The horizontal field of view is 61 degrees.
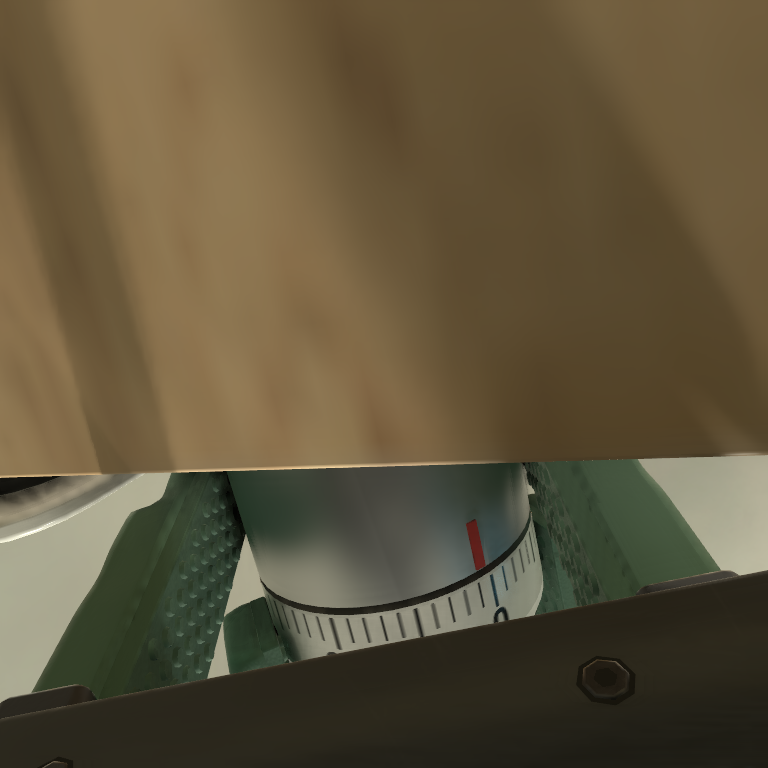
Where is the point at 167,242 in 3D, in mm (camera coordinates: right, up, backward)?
(-30, 20, -92)

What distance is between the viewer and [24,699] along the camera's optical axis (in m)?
0.082

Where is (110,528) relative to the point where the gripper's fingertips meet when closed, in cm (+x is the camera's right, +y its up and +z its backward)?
(-18.9, -9.0, -30.6)

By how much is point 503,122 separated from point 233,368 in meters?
0.050

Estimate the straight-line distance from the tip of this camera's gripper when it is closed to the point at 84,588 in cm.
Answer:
36.8

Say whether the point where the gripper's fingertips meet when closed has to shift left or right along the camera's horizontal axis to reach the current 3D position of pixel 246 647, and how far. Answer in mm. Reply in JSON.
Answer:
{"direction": "left", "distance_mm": 25}

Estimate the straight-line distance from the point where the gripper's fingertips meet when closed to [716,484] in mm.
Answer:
1593

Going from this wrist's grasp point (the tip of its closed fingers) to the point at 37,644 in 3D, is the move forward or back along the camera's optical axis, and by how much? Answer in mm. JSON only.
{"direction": "forward", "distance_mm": 253}

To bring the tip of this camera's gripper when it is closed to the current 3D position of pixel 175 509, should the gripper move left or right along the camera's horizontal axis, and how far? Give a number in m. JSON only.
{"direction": "left", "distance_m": 0.036}

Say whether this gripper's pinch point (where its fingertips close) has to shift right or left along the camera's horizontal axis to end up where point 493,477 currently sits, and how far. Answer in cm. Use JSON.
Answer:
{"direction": "right", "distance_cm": 2.3}

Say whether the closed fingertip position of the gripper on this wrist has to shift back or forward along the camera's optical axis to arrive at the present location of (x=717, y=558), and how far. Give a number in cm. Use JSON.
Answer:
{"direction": "forward", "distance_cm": 142.9}

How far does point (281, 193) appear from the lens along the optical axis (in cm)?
8.2

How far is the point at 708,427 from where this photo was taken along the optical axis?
0.227 feet

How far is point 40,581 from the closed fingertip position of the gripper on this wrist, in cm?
35.3

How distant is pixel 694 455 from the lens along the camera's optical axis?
0.071 m

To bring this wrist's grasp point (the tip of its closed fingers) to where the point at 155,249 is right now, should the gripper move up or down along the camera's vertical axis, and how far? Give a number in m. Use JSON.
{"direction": "up", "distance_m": 0.030}

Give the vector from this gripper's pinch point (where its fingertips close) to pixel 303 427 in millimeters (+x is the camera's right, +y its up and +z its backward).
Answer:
(-9, 4, 60)

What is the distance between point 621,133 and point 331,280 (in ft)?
0.122

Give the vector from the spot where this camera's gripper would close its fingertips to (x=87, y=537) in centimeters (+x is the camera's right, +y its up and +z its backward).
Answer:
(-19.7, -9.3, -29.0)

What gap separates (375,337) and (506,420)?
19 millimetres
